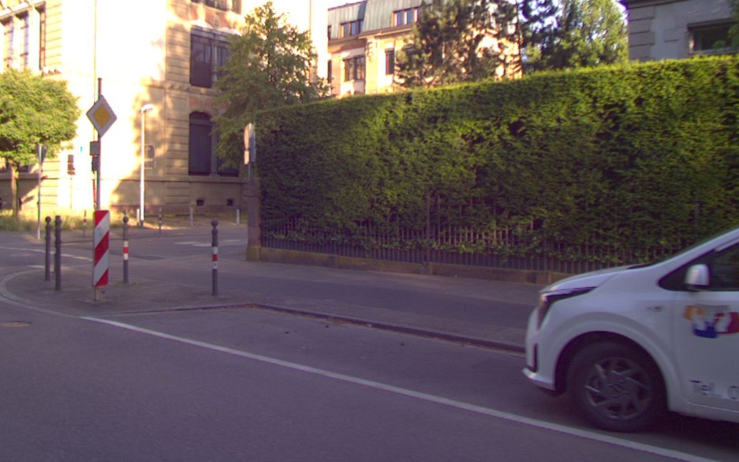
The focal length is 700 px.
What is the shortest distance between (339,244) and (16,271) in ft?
19.0

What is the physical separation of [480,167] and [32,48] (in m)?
28.7

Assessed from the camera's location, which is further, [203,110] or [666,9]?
[203,110]

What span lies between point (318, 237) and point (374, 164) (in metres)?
2.04

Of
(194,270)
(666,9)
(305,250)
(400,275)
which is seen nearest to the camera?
(400,275)

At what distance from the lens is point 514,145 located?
1150 cm

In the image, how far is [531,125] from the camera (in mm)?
11283

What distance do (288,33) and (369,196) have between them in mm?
24056

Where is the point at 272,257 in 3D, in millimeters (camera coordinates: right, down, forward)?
(-1944, 518, 13767)

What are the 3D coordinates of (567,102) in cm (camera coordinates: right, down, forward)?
(301, -192, 1091)

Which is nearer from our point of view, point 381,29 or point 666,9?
point 666,9

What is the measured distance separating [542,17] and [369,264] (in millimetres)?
6680

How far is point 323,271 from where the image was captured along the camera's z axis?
36.2 ft

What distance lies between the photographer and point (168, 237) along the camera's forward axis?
20.9 m

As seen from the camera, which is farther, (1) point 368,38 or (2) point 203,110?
(1) point 368,38

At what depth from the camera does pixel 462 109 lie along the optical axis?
39.2 ft

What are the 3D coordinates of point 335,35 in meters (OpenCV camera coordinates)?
(-3.45, -19.20, 69.15)

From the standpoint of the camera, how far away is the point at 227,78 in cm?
3632

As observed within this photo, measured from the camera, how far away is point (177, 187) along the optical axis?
120 ft

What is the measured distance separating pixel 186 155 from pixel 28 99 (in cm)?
1420

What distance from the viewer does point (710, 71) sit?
974 cm

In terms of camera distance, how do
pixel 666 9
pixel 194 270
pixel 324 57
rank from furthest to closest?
pixel 324 57 → pixel 666 9 → pixel 194 270

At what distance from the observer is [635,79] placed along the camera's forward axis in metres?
10.3
